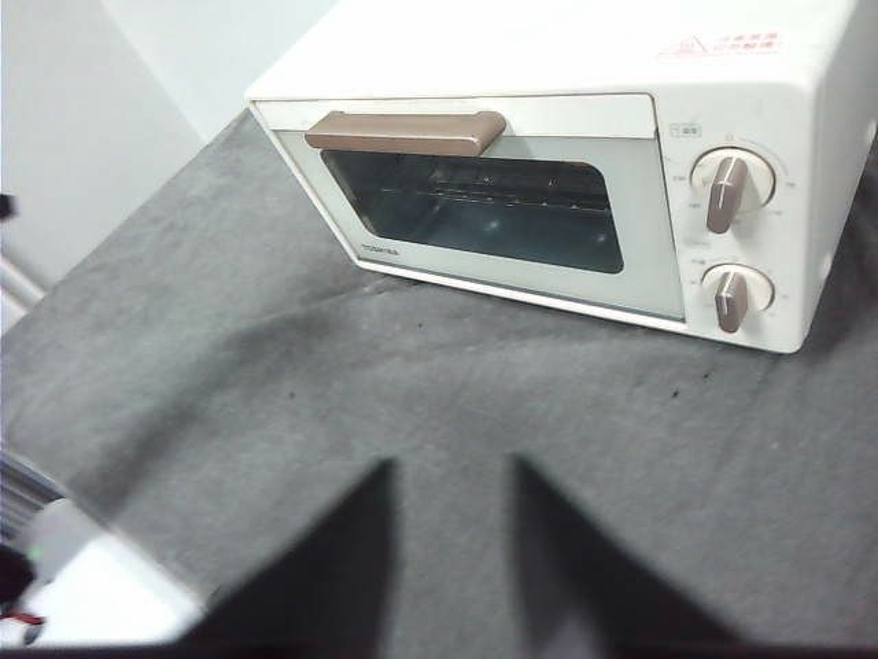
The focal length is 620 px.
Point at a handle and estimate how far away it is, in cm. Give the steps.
Location: (388, 133)
Edge pixels: (405, 114), (405, 153)
Span in the image = 153 - 114 = 39 px
Real span ≈ 2.4 cm
Distance from the camera = focal length * real span / span in the image = 620 * 2.4 / 39 = 38.2 cm
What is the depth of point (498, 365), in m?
0.465
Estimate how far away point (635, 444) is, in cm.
38.7
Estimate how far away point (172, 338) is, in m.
0.642
